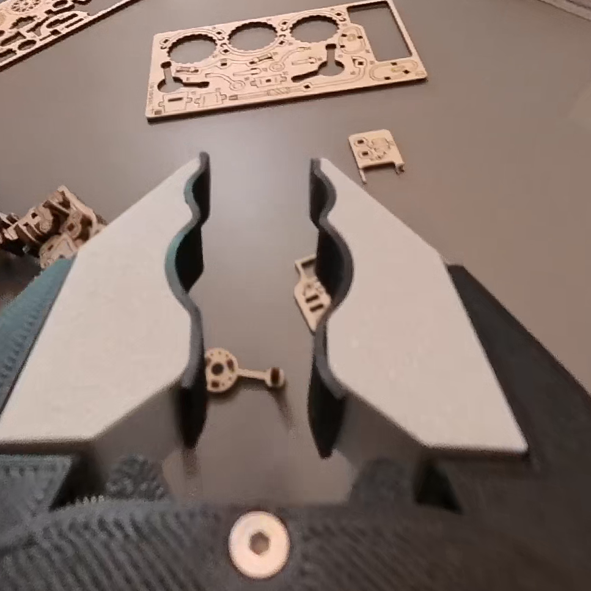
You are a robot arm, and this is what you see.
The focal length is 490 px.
From the camera's point of view, which is nearer: the cut-out wooden sheet at (285, 62) or the model at (38, 227)?

model

Guess how far the point at (373, 379) is from the lens. In centimeters, please. Digits only.

7.6

From this vantage point, how far off is the point at (240, 437)? In centimeters, please. Digits only.

18.6

Quick one: depth of the point at (131, 435)? In centimeters, please. Digits only.

6.9

How far off is the point at (392, 452) from whoever took this picture? In centimeters, please. Digits only.

7.3

what is distance of the point at (200, 184) to the camera
In centimeters, please. Digits only.

12.0

The point at (79, 488) is it farther from camera than the point at (484, 36)? True or false?

false

